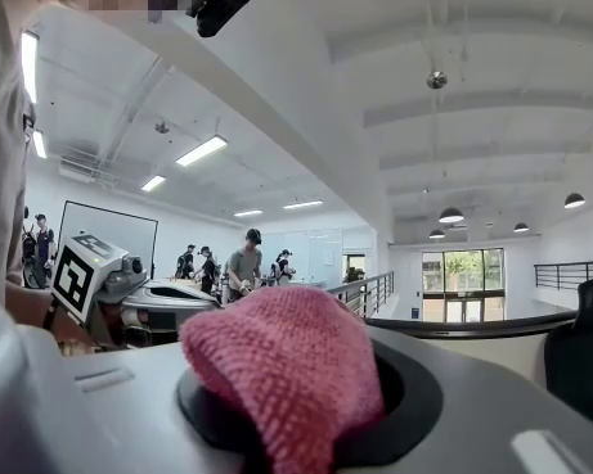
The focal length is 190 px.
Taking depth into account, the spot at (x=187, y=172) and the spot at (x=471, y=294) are 9.87 meters apart.
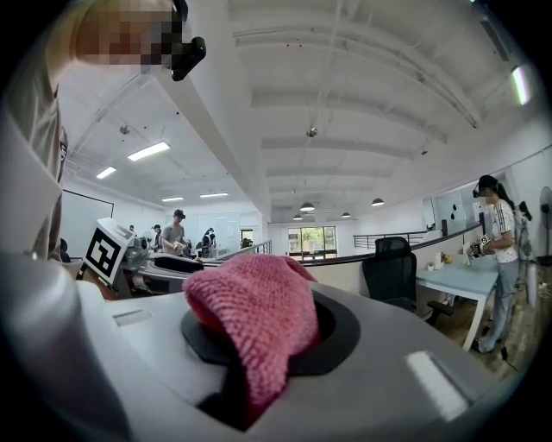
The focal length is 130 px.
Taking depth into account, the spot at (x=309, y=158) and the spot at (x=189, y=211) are 5.92 meters apart.
